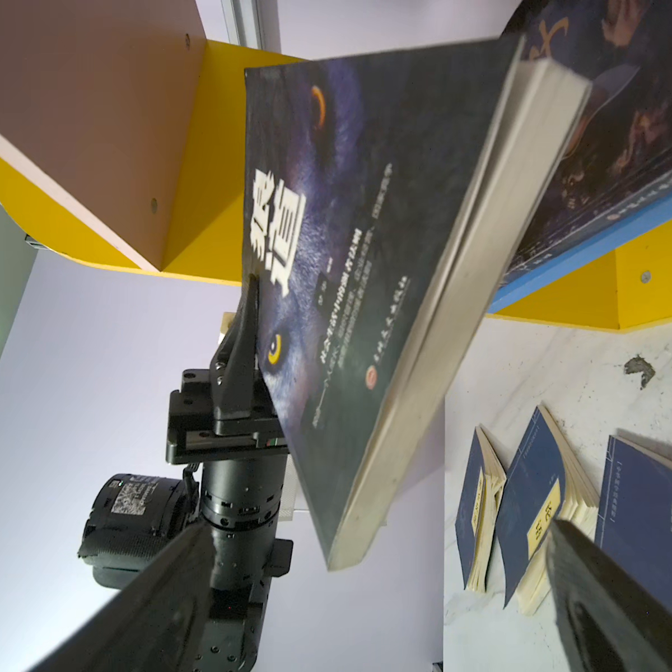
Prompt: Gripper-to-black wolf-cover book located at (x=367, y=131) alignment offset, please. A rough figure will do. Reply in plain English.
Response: Jog 0mm to the left and 85mm up.

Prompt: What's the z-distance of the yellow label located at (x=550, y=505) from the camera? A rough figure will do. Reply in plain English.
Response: 392mm, roughly.

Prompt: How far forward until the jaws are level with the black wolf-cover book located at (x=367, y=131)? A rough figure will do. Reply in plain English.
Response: 74mm along the approach axis.

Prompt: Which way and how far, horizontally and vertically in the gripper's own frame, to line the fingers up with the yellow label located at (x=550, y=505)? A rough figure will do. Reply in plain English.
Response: It's 187mm to the right and 245mm down.

